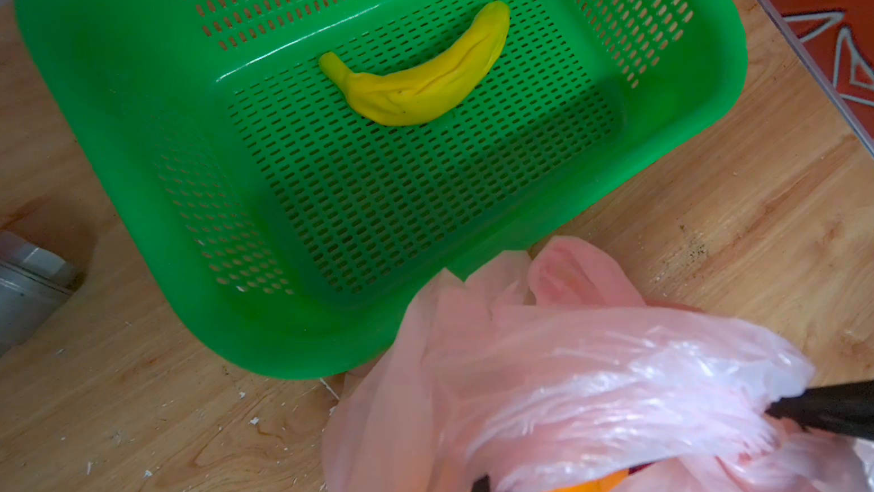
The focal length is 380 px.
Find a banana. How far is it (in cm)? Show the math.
Pixel: (430, 81)
Edge pixels: (345, 97), (502, 49)
Apparent size = sqrt((502 - 345)^2 + (97 - 49)^2) = 164 px
Real size: about 13.0 cm
Distance = focal length * real size / apparent size = 380 * 13.0 / 164 = 30.1 cm
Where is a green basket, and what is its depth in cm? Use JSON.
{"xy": [119, 145], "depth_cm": 17.2}
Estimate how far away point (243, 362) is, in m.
0.169
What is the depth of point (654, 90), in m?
0.311
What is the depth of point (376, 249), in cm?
28.3
